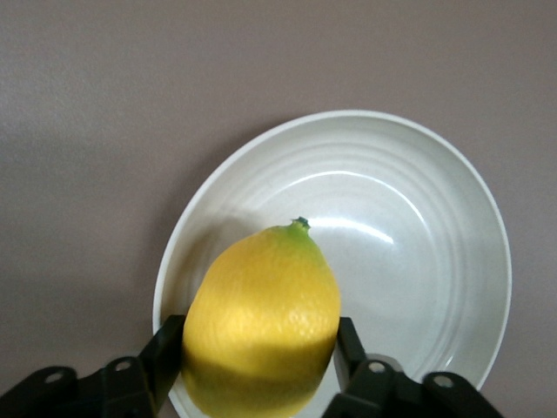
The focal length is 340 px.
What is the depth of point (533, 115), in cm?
22.1
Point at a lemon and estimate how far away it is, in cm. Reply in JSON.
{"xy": [262, 324], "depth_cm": 12.4}
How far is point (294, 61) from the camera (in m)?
0.180
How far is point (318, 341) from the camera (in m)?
0.132
